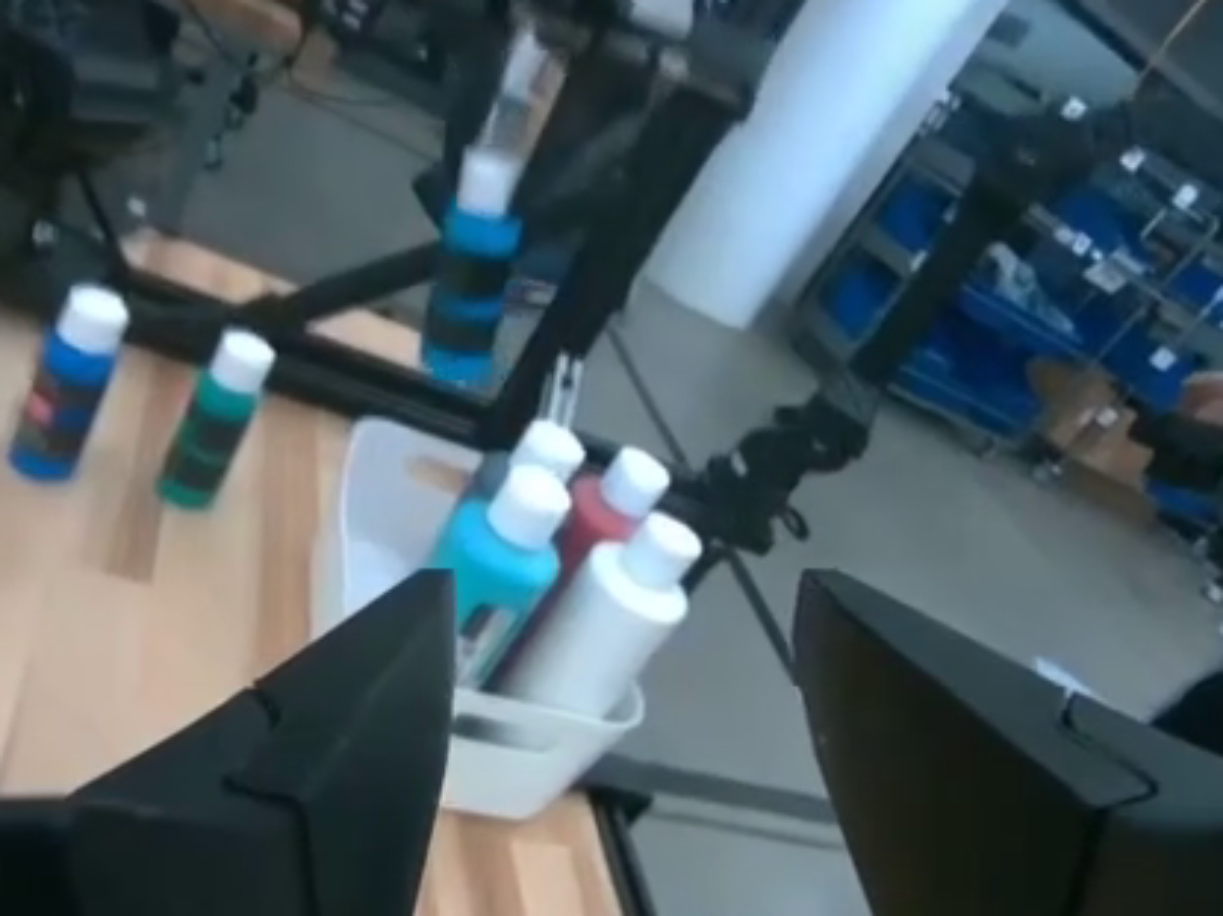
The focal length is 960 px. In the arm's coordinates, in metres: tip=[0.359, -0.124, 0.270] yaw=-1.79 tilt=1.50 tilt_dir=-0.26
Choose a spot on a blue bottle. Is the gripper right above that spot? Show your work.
Blue bottle: pixel (496, 552)
Going straight down, the gripper lands: below the image
Error right in the image ≈ 0.032 m
Error up in the image ≈ 0.234 m
Image right, in the arm's axes = (cos(yaw), sin(yaw)) = (cos(-1.79), sin(-1.79)) = (-0.217, -0.976)
Image up, in the arm's axes = (-sin(yaw), cos(yaw)) = (0.976, -0.217)
Move = error right · image right + error up · image up = 0.032 · (-0.217, -0.976) + 0.234 · (0.976, -0.217) = (0.221, -0.082) m
Target = tip + move = (0.359, -0.124) + (0.221, -0.082) = (0.580, -0.206) m
Distance to move = √(0.221² + (-0.082)²) = 0.236 m
Lined up (within 0.02 m)? 0.236 ≥ 0.02, so no
